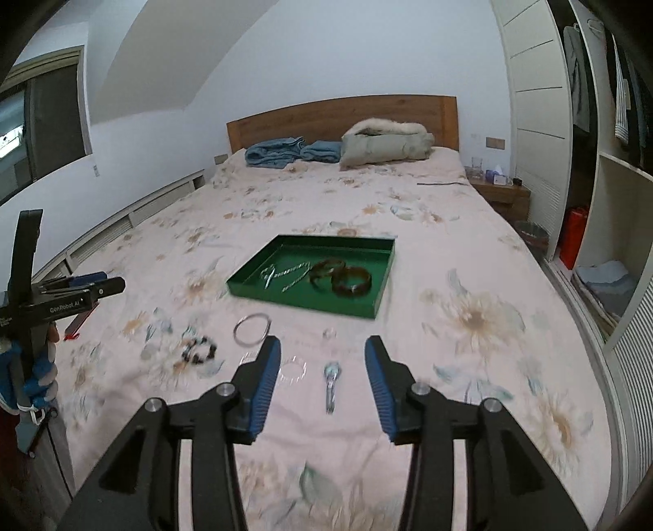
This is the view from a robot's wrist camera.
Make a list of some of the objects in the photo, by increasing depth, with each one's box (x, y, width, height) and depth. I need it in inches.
- brown bracelet: [331, 267, 41, 30], 18.6 in
- brown bracelet: [309, 258, 37, 30], 20.0 in
- green tray: [227, 235, 167, 84], 21.3 in
- wooden nightstand: [469, 178, 62, 44], 48.1 in
- gray pillow: [340, 133, 95, 36], 49.3 in
- blue folded blanket: [300, 141, 42, 22], 57.4 in
- blue folded blanket: [245, 137, 59, 32], 59.7 in

